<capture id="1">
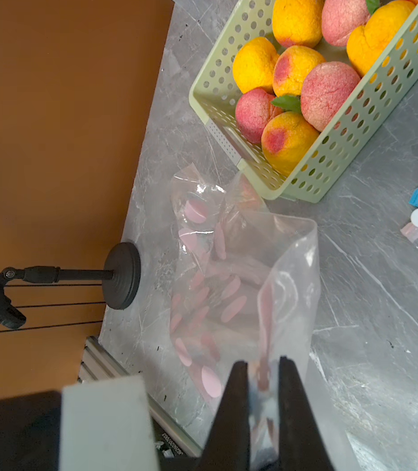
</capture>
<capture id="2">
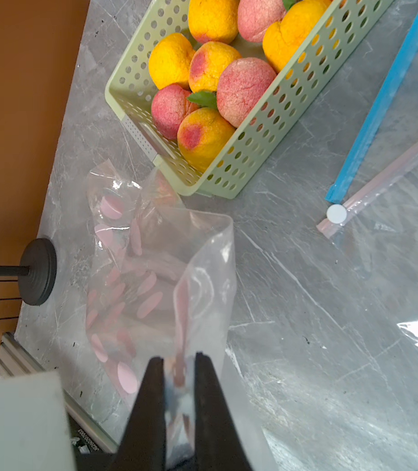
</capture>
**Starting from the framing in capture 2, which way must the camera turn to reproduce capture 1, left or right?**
Left

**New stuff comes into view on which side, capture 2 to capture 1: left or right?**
Left

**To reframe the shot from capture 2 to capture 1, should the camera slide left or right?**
Left

